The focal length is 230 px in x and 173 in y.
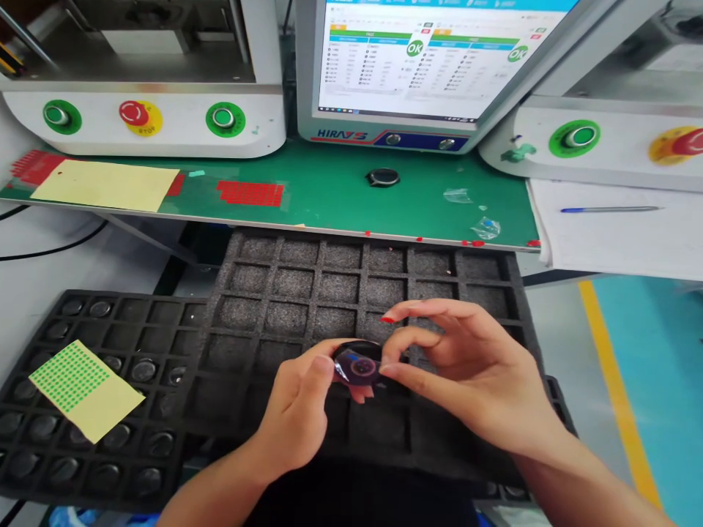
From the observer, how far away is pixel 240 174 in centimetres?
34.8

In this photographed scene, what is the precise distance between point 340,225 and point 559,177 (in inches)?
13.78

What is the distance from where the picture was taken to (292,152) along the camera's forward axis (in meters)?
0.39

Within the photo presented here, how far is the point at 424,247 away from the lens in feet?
1.31

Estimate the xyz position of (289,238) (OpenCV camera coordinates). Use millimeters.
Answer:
(-100, -54, 362)

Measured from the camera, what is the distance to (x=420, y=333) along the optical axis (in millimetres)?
194

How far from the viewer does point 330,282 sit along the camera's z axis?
1.177 ft

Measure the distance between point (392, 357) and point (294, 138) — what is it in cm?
47.1

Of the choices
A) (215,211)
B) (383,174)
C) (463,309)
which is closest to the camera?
(463,309)

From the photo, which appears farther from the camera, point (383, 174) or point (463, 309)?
point (383, 174)

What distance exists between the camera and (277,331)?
31.4cm

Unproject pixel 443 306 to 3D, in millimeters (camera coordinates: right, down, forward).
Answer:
(56, 36, 166)

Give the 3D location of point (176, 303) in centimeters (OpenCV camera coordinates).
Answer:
(-36.3, 11.2, 42.2)

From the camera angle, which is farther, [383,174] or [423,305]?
[383,174]

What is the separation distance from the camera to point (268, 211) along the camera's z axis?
0.33 meters

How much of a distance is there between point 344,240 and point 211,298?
234mm

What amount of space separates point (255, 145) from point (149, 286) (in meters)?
0.77

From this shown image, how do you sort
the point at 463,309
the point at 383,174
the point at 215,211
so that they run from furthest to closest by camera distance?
the point at 383,174 > the point at 215,211 > the point at 463,309

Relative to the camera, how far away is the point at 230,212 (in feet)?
1.05

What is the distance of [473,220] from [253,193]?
0.33m

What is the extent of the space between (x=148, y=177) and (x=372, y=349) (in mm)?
448

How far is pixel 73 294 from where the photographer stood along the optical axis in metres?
0.39

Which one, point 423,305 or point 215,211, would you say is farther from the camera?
point 215,211
